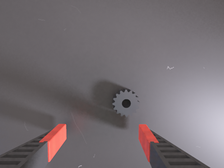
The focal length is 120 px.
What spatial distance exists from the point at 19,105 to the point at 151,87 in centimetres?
15.4

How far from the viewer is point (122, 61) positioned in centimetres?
14.2

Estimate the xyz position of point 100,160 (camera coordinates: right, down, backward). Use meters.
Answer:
(-0.014, 0.093, -0.149)

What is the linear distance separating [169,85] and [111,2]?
0.376 ft

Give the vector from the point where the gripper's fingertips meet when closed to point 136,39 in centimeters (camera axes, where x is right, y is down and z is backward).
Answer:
(3.8, -10.4, -0.4)

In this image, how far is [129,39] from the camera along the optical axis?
0.140 metres

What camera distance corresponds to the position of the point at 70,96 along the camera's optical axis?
143 mm

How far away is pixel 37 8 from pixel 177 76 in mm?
174

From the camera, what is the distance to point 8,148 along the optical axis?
0.476 ft

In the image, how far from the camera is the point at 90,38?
0.139m

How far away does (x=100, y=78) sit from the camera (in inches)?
5.60

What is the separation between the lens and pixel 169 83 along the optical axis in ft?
0.476

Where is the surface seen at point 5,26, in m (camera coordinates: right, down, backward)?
(-0.117, -0.064, -0.135)

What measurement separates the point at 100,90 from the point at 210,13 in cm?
15.3

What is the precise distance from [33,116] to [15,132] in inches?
1.12

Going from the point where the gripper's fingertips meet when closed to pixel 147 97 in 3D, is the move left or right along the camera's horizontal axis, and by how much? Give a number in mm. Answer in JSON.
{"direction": "right", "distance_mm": 52}

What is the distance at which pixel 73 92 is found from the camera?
142 millimetres

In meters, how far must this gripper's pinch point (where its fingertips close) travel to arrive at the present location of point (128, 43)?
0.103

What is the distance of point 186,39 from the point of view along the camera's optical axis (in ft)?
0.466

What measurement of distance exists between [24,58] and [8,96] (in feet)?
0.159

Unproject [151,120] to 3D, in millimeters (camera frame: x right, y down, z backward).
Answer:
(47, 44, -148)
